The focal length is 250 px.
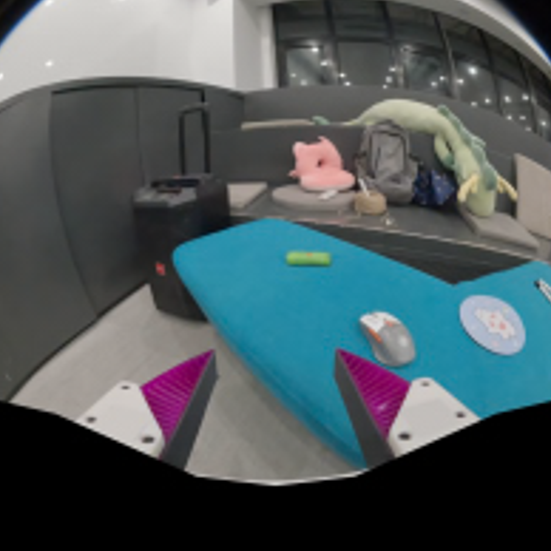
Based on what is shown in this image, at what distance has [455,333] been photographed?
376 mm

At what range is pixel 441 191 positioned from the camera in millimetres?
979

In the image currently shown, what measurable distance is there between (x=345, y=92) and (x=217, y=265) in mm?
1695

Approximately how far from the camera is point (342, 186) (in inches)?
45.95

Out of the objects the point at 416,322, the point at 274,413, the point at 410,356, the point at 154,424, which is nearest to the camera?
the point at 154,424

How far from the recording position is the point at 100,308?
101.5 centimetres

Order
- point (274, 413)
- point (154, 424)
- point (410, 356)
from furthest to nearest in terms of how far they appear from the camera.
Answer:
point (274, 413), point (410, 356), point (154, 424)

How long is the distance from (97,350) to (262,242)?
0.885 metres

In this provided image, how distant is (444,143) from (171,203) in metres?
1.362

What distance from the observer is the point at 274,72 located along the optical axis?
1.954 meters

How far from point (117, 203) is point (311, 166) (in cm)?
101.5

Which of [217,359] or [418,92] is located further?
[418,92]

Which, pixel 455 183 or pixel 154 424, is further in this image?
pixel 455 183

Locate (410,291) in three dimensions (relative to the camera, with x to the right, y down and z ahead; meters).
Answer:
(0.310, 0.040, 0.513)

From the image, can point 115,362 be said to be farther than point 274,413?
Yes

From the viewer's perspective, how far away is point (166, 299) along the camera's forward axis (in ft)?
3.377

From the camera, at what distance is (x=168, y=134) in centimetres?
116.3

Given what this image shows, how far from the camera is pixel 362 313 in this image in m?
0.461

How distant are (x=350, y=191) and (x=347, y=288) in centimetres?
81.5

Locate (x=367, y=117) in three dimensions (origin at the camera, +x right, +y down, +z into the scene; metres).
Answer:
(0.609, -1.022, 1.306)

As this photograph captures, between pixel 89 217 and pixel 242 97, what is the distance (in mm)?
1580

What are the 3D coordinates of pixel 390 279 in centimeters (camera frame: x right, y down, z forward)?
(27.9, 1.3, 56.0)

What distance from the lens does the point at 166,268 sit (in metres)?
0.919
